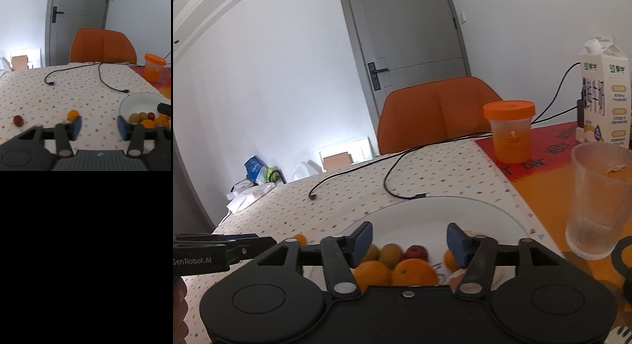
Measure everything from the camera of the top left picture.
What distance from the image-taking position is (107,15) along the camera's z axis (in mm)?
1542

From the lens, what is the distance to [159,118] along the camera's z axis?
217mm

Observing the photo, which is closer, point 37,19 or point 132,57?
point 132,57

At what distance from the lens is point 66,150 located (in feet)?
0.204

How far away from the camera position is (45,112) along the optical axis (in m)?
0.270

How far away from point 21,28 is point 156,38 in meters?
1.611

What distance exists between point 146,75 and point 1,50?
1.774m

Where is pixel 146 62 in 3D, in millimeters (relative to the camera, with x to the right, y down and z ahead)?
(261, -105, 459)

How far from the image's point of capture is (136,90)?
15.16 inches

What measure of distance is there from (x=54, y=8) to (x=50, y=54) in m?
0.658

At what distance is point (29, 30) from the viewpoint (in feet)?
4.470

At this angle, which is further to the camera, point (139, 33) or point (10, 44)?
point (10, 44)

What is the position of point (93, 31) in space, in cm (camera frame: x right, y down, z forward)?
(4.7, -36.0, 73.6)

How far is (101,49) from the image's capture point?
0.773m

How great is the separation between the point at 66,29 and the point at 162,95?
1519 millimetres

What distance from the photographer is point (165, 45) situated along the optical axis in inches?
30.59

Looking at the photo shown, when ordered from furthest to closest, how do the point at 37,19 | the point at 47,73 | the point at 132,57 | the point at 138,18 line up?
the point at 37,19
the point at 138,18
the point at 132,57
the point at 47,73

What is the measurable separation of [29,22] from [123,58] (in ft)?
4.356

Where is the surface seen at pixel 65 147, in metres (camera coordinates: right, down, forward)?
(-0.013, 0.038, 0.065)

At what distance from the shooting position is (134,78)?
0.465m

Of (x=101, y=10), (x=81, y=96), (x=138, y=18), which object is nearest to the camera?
(x=81, y=96)

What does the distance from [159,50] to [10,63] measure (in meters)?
1.818

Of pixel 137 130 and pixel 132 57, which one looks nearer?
pixel 137 130
